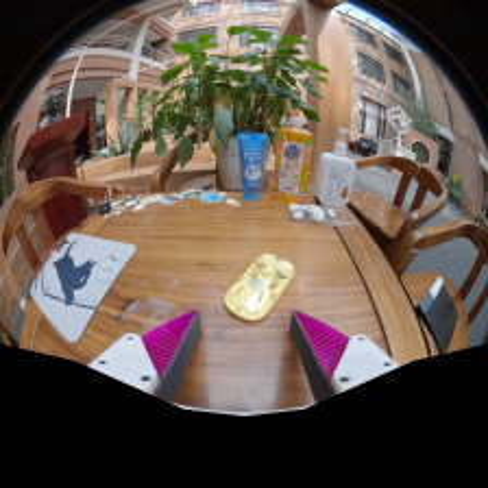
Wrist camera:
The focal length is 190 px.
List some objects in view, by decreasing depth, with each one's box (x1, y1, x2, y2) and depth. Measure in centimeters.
1. wooden chair: [150, 144, 179, 194]; 78.9 cm
2. wooden chair: [349, 157, 449, 264]; 73.6 cm
3. clear plastic package: [290, 205, 355, 227]; 39.1 cm
4. white pump bottle: [316, 129, 355, 209]; 37.5 cm
5. blue squeeze tube: [237, 133, 268, 200]; 37.1 cm
6. orange soap bottle: [272, 113, 314, 205]; 35.1 cm

